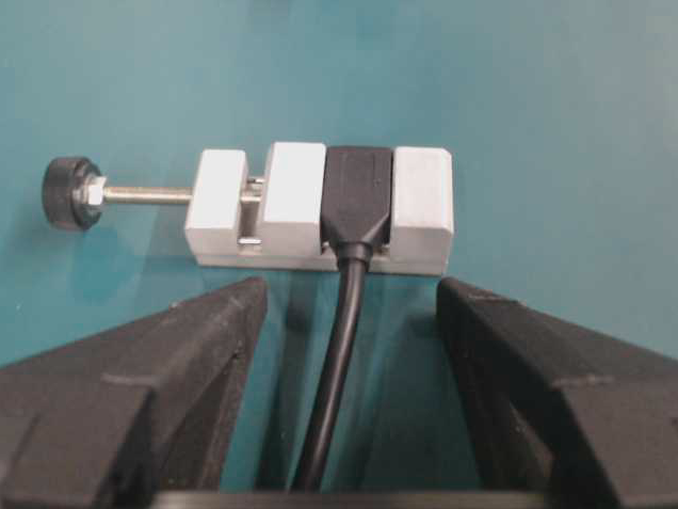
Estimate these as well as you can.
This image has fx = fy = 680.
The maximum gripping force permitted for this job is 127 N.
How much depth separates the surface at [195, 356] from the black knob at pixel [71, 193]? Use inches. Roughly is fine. By about 2 inches.
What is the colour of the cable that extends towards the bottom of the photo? Black
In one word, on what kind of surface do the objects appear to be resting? Table
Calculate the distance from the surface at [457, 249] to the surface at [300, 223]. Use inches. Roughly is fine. Around 2 inches.
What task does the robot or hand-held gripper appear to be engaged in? Handling a cable connector at a vise
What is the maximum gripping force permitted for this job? The maximum permitted gripping force is 127 N.
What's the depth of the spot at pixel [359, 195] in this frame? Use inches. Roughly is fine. Estimated at 6 inches.
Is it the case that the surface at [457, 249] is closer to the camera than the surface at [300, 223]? No
